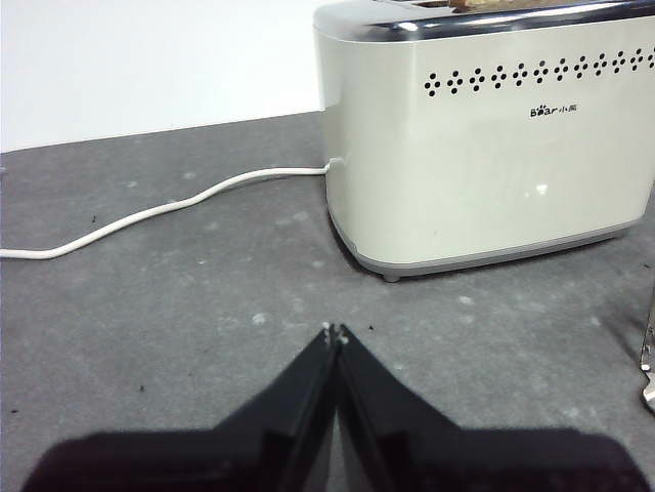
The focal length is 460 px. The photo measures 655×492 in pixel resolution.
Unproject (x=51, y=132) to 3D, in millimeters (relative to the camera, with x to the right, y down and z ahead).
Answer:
(-413, -166, 680)

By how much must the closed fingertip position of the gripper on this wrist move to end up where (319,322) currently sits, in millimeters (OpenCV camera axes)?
(-11, 25, 184)

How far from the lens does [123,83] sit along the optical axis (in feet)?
2.209

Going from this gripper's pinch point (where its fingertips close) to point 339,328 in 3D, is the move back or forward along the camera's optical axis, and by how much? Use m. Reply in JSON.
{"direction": "forward", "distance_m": 0.177}

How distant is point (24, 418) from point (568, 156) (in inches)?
14.41

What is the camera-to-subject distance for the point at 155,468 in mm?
52

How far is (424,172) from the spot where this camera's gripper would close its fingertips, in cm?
18.3

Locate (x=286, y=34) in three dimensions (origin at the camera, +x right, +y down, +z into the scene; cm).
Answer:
(-7.3, -31.6, 69.6)

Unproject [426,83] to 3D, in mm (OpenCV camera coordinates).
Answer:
(51, -92, 262)

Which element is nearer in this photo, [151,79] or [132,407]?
[132,407]

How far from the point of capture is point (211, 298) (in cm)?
34.7

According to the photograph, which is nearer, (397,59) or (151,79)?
(397,59)

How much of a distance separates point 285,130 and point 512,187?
428mm

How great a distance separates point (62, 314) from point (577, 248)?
1.300 ft

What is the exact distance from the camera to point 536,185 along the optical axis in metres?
0.311

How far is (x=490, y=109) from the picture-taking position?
0.276 m

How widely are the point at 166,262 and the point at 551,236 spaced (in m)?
0.304

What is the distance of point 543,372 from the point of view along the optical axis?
26.9cm

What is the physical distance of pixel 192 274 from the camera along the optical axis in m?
0.375

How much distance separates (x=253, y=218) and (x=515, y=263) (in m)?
0.239

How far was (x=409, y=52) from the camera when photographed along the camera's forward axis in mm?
254

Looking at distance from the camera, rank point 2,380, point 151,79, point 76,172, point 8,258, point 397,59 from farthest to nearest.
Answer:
1. point 151,79
2. point 76,172
3. point 8,258
4. point 2,380
5. point 397,59

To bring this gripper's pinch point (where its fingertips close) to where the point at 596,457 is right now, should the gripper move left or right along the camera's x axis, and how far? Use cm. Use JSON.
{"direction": "right", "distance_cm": 3.0}

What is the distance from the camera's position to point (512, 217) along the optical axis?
321 mm

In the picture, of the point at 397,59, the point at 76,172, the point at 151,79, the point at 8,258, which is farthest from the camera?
the point at 151,79

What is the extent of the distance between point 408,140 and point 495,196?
0.245 ft
